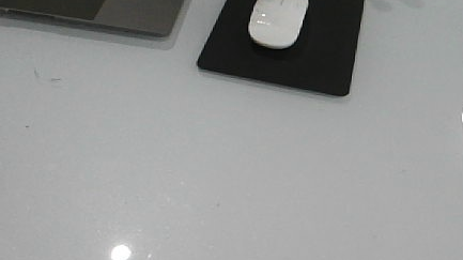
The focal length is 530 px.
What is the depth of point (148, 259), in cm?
40.4
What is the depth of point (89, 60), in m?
0.55
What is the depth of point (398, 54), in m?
0.60
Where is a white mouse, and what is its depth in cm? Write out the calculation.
Position in the image: (276, 18)
Edge pixels: (252, 11), (301, 26)
Span in the image = sqrt((301 - 252)**2 + (26 - 11)**2) = 51 px
True span ~ 5.8 cm
Depth = focal length * true span / span in the image = 530 * 5.8 / 51 = 60.3 cm
